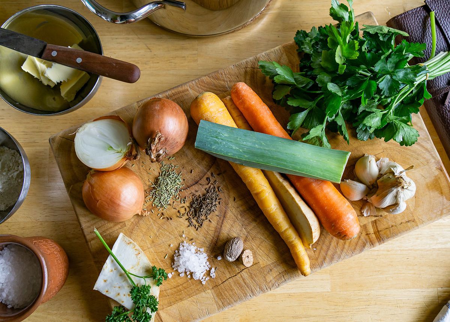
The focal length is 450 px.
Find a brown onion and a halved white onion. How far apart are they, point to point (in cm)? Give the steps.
Brown onion: at (160, 128), depth ≈ 52.0 cm
Halved white onion: at (104, 144), depth ≈ 53.2 cm
Gap in the image plane ≈ 6.9 cm
Depth gap = 53.2 − 52.0 = 1.2 cm
Distance = √(gap in the image plane² + depth gap²) = √(6.9² + 1.2²) = 7.0 cm
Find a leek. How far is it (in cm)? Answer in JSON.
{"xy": [270, 152], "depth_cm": 53.8}
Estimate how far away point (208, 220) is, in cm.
56.8
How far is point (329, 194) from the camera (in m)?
0.549
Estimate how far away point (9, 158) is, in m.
0.565
